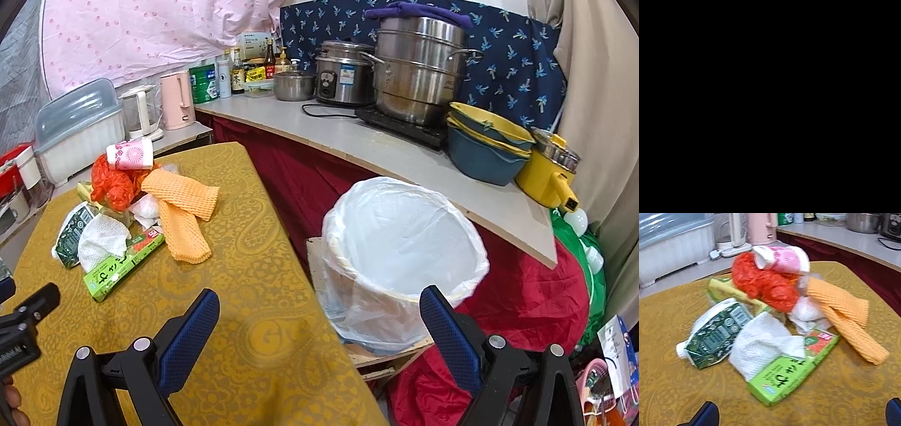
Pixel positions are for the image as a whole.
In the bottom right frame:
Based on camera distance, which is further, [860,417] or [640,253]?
[640,253]

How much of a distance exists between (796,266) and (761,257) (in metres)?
0.065

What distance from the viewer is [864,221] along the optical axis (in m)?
0.824

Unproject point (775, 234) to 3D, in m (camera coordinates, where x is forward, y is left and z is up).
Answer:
(0.997, -0.019, 0.438)

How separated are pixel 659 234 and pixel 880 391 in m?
0.805

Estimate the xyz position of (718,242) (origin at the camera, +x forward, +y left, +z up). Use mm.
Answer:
(861, 238, 346)

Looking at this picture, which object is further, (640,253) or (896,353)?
(640,253)

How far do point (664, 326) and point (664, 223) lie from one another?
0.487 metres

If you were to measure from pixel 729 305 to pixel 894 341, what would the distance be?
0.288 meters

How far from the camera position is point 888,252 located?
63.6 centimetres

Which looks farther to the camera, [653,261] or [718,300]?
[653,261]

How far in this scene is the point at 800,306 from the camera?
0.358 m

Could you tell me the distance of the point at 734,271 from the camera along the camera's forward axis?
1.176ft

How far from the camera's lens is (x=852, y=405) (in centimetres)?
23.3

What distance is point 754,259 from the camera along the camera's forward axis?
365 millimetres

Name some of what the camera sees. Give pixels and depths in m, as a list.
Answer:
- pink-and-white flowered cup (783, 258): 0.342 m
- dark green carton (717, 331): 0.310 m
- crumpled orange-red bag (763, 284): 0.335 m
- white dimpled paper towel (763, 344): 0.276 m
- bright green box (790, 371): 0.266 m
- ribbed pale-orange foam sleeve (846, 314): 0.338 m

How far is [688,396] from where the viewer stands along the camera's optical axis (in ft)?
0.911

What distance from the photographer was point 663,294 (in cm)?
57.5
